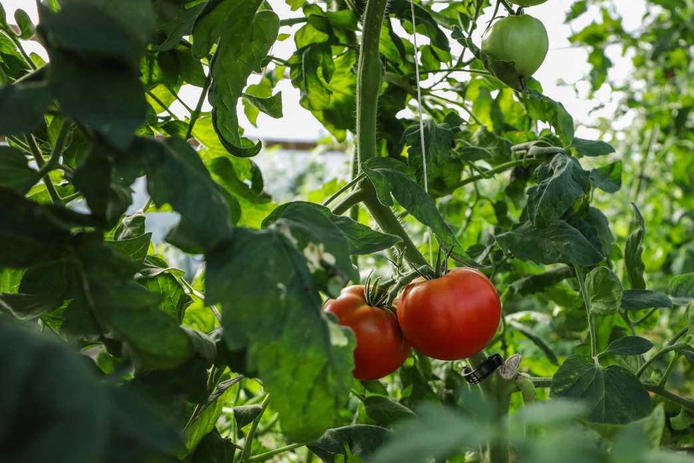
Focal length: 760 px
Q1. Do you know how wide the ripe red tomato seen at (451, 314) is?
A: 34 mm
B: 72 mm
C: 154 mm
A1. B: 72 mm

